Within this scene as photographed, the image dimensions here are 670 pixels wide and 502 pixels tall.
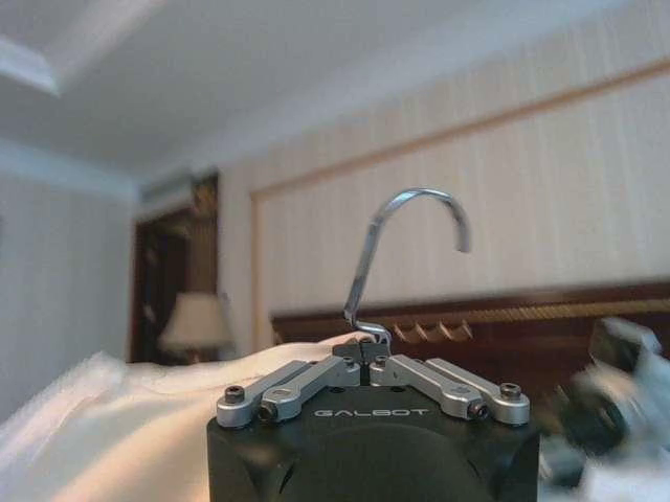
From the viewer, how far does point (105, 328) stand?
3.31 meters

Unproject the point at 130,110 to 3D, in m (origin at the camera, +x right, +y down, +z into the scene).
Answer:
(-1.312, -0.927, 2.597)

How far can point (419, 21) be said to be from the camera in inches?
77.53

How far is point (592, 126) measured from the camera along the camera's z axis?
1608mm

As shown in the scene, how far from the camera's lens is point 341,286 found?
2.21 m

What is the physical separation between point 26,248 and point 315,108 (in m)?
2.31

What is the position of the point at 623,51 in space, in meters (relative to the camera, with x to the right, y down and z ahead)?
(1.102, -0.790, 1.579)

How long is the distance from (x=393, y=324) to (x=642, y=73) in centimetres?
140.0

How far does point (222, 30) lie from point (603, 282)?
6.518 feet

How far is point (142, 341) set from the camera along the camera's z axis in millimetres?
3395

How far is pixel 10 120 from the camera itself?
2642mm

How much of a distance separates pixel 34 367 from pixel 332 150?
2579 millimetres

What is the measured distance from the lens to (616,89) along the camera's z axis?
1.58 metres

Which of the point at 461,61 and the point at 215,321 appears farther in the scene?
the point at 215,321

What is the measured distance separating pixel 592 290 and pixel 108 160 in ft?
11.23

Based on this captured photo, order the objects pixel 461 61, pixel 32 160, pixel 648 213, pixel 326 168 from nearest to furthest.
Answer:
pixel 648 213 → pixel 461 61 → pixel 326 168 → pixel 32 160

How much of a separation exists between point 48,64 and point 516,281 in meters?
2.69

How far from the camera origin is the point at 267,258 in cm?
256.6

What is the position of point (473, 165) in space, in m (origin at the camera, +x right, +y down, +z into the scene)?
(0.619, -0.412, 1.869)

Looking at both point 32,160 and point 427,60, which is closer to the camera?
point 427,60

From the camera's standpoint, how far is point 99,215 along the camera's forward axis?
339.5 centimetres

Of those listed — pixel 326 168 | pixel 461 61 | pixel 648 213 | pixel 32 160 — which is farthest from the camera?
pixel 32 160

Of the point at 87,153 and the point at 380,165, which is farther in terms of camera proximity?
the point at 87,153
